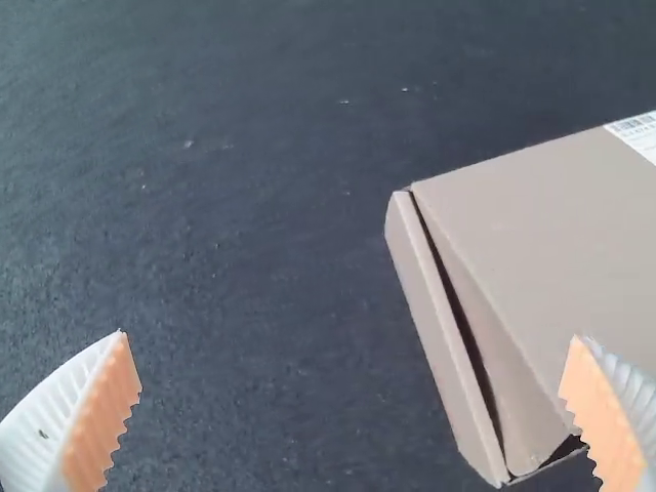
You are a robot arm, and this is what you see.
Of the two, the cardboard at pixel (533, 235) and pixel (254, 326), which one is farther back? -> pixel (254, 326)
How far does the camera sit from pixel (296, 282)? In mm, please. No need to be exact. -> approx. 303 millimetres
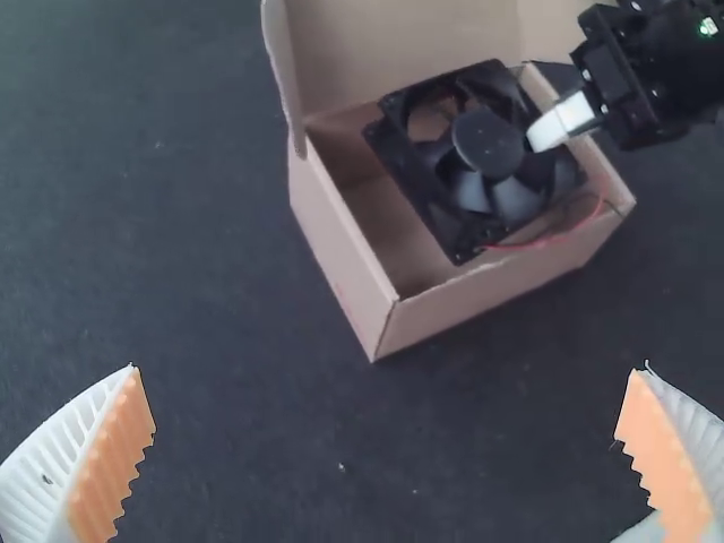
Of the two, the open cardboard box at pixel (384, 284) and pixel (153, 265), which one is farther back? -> pixel (153, 265)
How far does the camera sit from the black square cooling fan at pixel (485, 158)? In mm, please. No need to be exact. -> approx. 304 millimetres
